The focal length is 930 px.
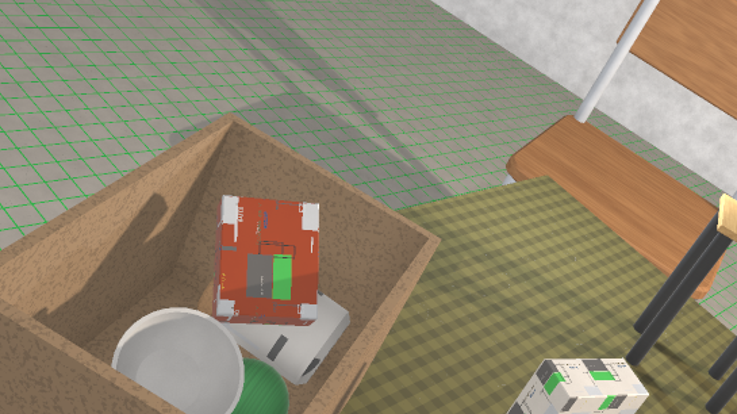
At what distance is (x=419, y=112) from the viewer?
111.78 inches

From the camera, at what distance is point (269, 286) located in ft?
2.199

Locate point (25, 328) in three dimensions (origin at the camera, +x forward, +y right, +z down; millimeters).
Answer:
(504, -178, 63)

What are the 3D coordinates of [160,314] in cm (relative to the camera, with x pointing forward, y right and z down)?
(61.5, -13.3, 6.9)

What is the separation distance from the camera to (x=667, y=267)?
5.352 ft

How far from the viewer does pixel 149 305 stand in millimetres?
800

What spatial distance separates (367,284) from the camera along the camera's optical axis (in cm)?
77.3

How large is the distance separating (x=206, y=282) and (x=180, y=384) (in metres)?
0.208

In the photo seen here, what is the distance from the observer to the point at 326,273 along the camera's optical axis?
0.783 metres

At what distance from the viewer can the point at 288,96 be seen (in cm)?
257.6

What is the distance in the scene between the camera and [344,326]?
28.08 inches

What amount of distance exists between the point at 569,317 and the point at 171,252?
18.79 inches

